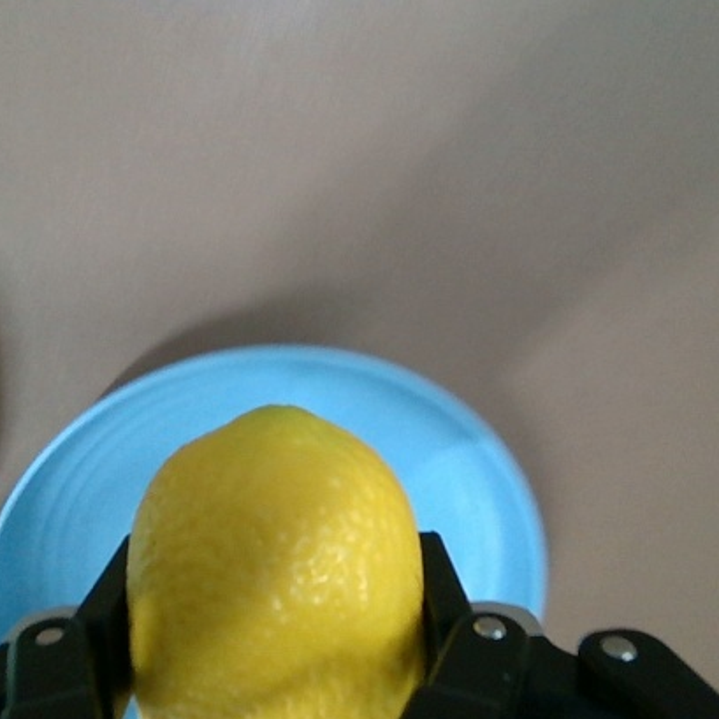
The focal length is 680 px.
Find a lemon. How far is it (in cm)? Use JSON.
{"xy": [276, 561], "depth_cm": 12.7}
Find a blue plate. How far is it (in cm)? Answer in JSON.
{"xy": [65, 519], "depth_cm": 23.0}
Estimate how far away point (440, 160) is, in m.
0.223
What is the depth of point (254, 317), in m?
0.231
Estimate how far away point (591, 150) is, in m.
0.228
